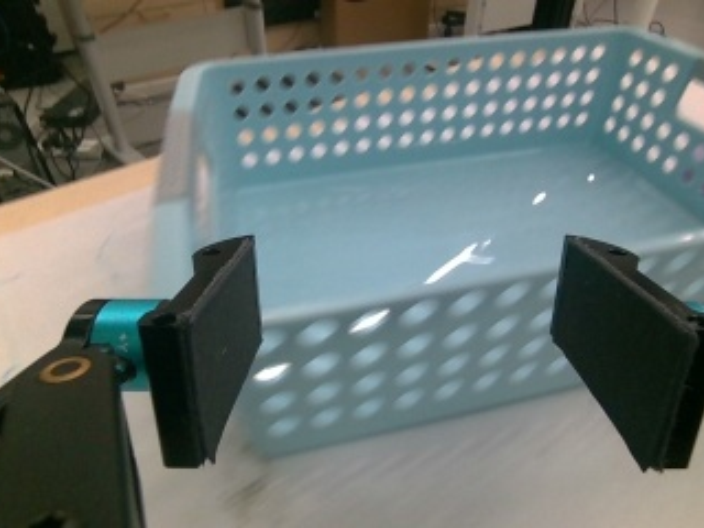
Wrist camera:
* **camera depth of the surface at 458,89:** 322 mm
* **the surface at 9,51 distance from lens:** 2152 mm
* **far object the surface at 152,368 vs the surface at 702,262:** the surface at 702,262
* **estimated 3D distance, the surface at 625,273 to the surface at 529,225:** 222 mm
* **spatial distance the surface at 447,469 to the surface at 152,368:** 140 mm
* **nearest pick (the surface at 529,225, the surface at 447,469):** the surface at 447,469
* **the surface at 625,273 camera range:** 83 mm
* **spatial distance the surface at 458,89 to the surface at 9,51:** 2563 mm
